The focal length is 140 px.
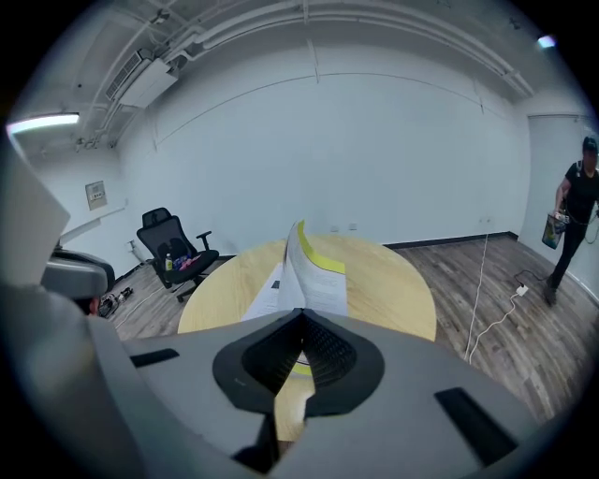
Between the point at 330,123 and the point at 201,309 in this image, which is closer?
the point at 201,309

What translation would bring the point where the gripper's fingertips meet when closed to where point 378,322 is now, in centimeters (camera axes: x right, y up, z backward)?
(14.1, -8.9, -10.6)

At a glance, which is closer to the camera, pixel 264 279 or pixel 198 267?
pixel 264 279

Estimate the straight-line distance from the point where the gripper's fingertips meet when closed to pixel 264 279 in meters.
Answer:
0.294

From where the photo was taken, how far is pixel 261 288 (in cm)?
34.4

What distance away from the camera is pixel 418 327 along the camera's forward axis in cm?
17.9

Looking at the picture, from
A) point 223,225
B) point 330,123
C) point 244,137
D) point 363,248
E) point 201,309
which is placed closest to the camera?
point 201,309

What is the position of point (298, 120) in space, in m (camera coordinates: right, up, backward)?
(-0.050, 1.294, -1.228)

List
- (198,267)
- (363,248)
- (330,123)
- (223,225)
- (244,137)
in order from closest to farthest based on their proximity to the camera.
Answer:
(363,248), (198,267), (330,123), (244,137), (223,225)

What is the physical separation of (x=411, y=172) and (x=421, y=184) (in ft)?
0.680

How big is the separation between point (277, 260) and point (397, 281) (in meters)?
0.354

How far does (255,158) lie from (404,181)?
1.733 metres

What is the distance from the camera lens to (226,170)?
59.95 inches

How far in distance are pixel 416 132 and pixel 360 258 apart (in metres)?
1.833

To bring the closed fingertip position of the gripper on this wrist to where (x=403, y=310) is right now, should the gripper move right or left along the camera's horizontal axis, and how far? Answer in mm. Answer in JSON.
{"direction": "right", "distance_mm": 200}

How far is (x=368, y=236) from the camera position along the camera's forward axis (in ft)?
5.541

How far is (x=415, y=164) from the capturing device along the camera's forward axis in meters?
1.247

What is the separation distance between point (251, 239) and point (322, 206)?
1.052m

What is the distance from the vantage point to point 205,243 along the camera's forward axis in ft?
4.383

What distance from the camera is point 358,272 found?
1.142 ft

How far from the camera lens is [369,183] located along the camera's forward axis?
142.9 centimetres

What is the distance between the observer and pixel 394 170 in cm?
132.5

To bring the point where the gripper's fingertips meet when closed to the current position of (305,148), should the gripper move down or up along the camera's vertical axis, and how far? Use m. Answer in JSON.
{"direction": "up", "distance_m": 1.057}

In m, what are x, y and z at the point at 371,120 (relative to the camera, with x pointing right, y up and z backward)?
(0.722, 1.290, -1.134)

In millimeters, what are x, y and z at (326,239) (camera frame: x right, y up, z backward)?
(94, 8, -564)

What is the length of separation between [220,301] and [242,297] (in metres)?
0.060
